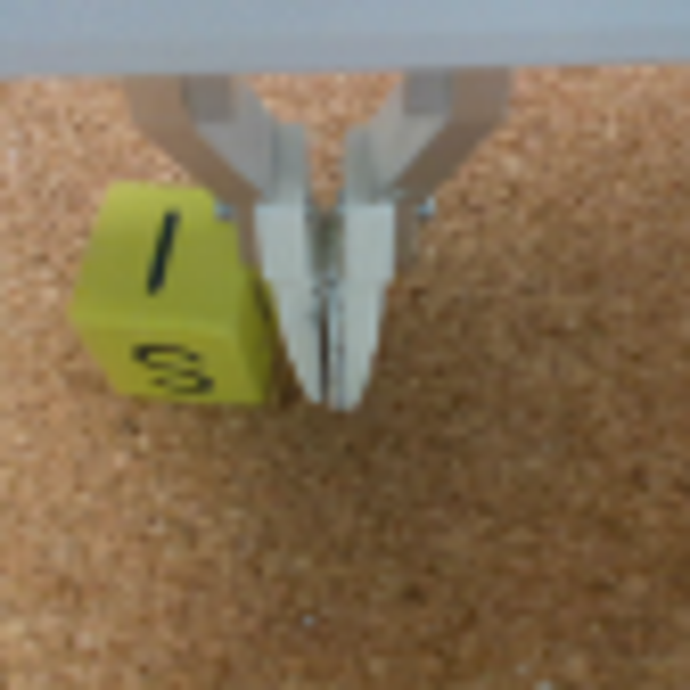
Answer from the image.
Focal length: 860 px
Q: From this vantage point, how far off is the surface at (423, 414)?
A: That's 19.3 centimeters.
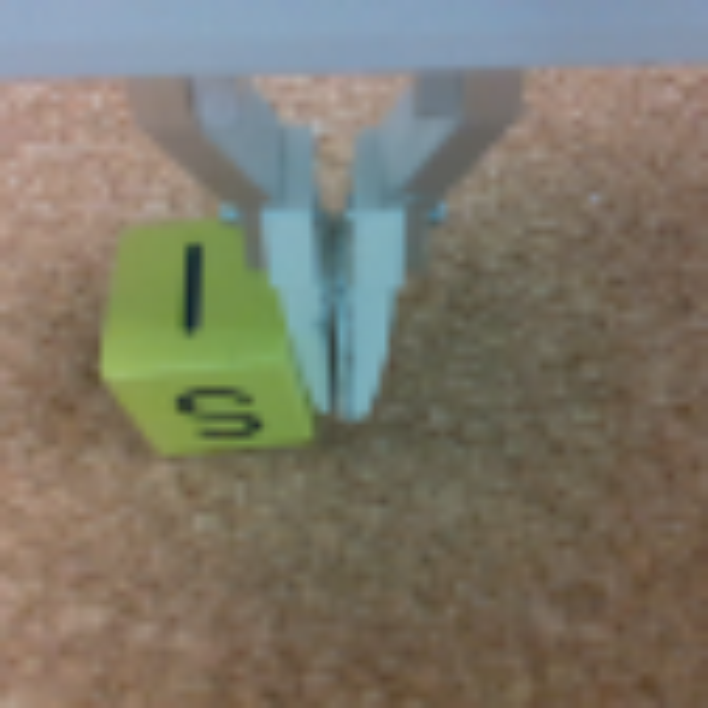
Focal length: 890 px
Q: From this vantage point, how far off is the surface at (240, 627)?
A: That's 17.0 centimeters.
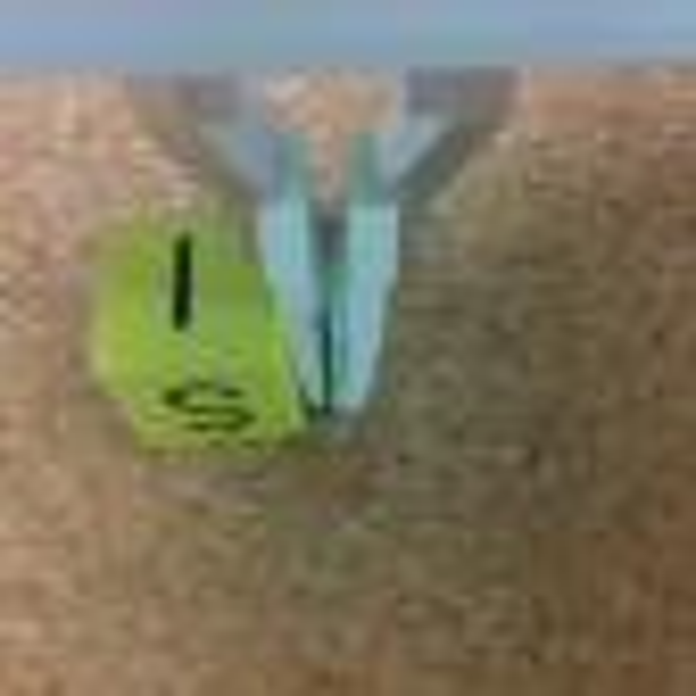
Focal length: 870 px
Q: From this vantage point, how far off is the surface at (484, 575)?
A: That's 16.8 centimeters.
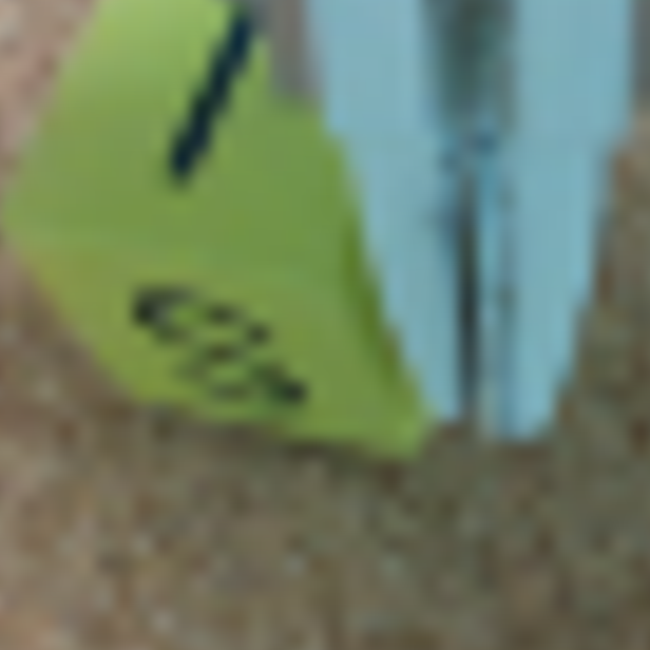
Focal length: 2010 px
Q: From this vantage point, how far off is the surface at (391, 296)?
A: That's 24.1 centimeters.
